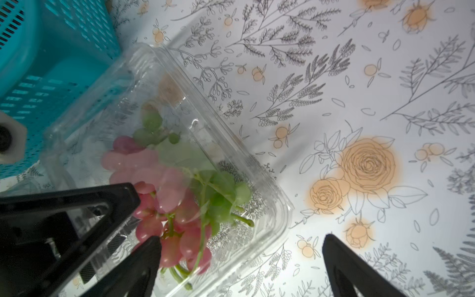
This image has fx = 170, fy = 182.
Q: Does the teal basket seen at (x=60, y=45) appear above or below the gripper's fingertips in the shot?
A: above
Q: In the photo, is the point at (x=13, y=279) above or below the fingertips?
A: below
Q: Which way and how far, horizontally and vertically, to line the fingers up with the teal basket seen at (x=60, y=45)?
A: left by 15.0 centimeters; up by 9.8 centimeters
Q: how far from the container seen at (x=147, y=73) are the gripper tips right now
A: 22.0 centimeters
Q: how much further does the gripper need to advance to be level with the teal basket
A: 9.5 centimeters
